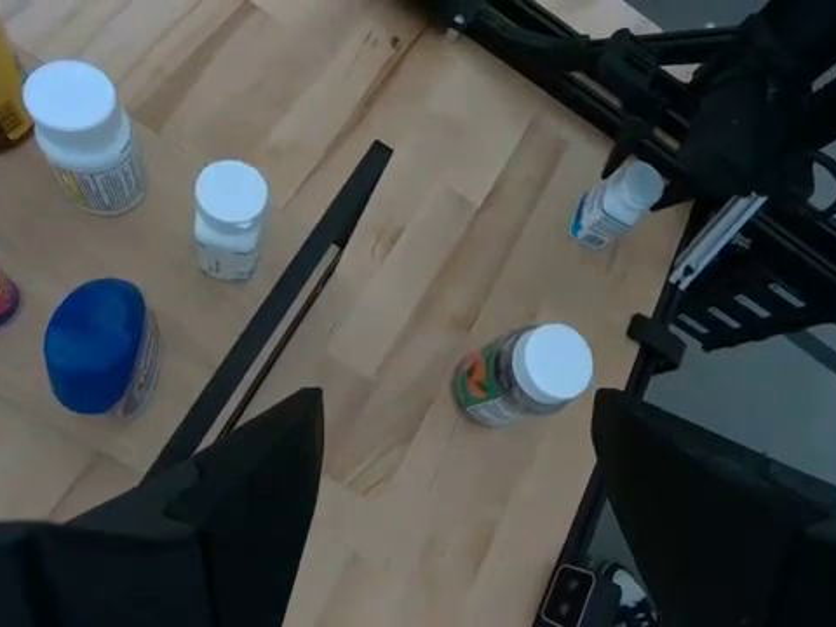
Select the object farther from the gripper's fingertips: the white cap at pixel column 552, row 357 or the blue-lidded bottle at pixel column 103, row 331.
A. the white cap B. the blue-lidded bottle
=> A
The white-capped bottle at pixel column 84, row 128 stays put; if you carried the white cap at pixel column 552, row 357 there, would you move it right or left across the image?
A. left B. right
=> A
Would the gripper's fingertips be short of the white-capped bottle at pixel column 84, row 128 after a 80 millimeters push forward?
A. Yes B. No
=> A
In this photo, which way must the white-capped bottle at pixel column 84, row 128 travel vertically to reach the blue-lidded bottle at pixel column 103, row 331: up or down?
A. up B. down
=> B
